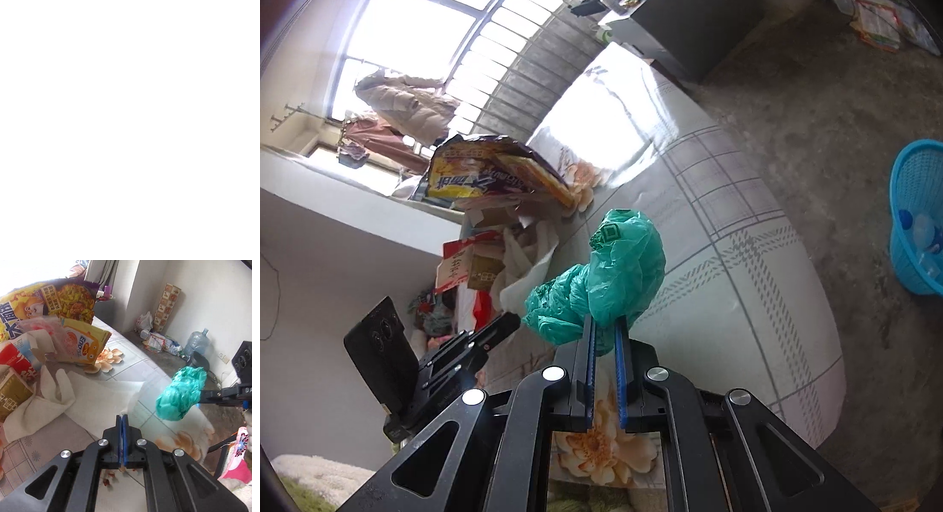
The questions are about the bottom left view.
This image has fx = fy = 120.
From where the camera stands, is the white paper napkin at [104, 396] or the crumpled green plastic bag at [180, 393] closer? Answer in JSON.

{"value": "crumpled green plastic bag"}

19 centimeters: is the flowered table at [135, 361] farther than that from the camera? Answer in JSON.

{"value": true}

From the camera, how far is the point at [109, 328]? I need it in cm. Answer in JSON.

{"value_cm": 34}

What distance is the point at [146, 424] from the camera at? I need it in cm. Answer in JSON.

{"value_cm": 17}

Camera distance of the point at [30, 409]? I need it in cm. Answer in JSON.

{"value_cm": 12}

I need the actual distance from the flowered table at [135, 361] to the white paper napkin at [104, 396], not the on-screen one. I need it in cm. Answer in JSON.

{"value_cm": 12}

